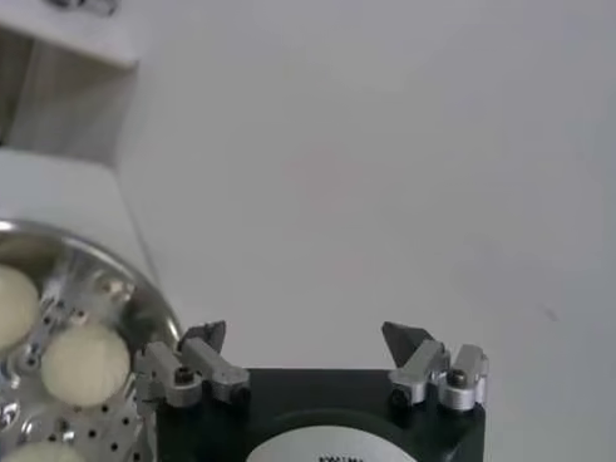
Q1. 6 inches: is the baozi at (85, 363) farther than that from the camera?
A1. yes

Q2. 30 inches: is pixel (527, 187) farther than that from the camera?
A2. no

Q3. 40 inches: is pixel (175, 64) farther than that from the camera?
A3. no

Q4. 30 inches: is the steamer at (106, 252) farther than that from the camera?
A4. no

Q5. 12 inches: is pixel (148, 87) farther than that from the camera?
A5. yes

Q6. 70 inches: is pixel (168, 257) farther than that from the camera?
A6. no

